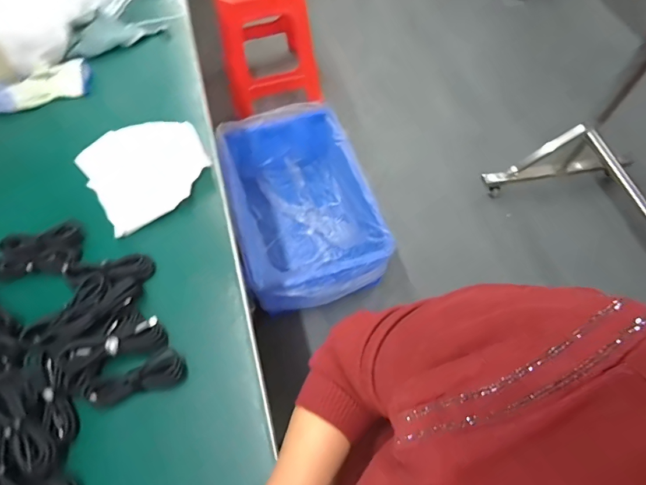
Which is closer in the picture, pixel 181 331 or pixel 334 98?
pixel 181 331

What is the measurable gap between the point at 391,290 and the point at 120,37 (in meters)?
1.017

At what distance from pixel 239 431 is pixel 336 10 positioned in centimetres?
257.6

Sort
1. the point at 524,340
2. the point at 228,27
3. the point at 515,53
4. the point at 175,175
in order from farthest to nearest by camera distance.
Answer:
1. the point at 515,53
2. the point at 228,27
3. the point at 175,175
4. the point at 524,340

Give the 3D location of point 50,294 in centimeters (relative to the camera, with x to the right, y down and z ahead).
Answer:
(-37.4, 7.2, 52.6)

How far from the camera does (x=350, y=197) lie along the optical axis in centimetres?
129.2

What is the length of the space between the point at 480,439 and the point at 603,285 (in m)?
1.497

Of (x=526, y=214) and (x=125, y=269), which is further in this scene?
(x=526, y=214)

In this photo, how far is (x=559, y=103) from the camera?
215.8 cm

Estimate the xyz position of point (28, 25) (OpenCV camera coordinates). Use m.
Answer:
(-0.511, -0.376, 0.663)

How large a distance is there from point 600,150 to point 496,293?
1302 mm

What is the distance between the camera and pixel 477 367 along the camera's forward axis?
20.2 centimetres

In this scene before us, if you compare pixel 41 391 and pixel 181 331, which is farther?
pixel 181 331

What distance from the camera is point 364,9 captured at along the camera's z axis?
7.945 ft

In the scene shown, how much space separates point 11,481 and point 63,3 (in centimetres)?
74.7

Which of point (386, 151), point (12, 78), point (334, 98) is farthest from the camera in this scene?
point (334, 98)

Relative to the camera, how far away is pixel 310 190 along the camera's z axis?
150.9 centimetres

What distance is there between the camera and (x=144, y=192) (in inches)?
21.83

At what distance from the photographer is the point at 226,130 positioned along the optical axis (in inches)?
51.62

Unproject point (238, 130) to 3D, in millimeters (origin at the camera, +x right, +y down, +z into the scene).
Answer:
(-290, -383, 1328)

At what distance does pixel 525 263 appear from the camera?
1.466 metres

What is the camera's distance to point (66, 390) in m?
0.436

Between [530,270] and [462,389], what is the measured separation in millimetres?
1453
